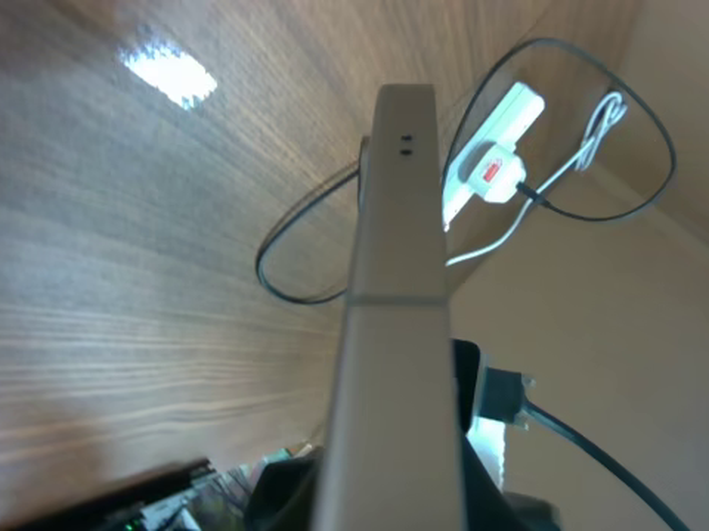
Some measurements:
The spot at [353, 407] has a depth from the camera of 7.0 centimeters.
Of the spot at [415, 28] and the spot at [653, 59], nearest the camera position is the spot at [415, 28].
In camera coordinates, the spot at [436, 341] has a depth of 7.8 centimeters.
